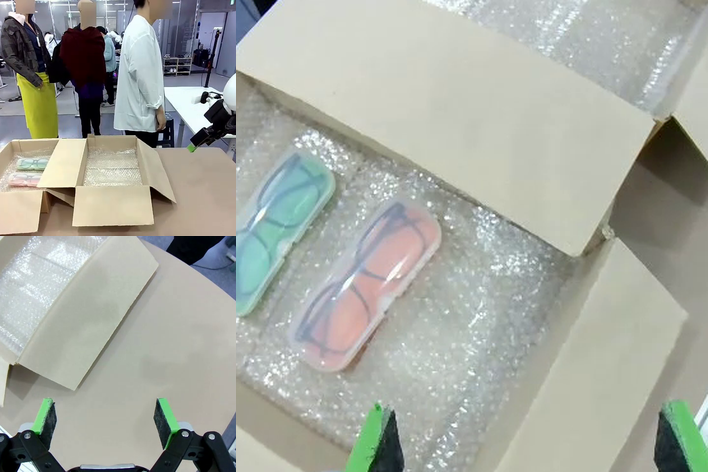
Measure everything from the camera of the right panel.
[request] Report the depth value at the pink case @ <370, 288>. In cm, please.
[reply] Approximately 39.4 cm.
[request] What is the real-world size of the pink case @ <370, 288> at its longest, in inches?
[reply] Approximately 6.8 in.
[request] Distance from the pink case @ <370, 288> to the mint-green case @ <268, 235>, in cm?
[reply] Approximately 11.6 cm.
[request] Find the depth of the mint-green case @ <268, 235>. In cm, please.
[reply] Approximately 39.3 cm.
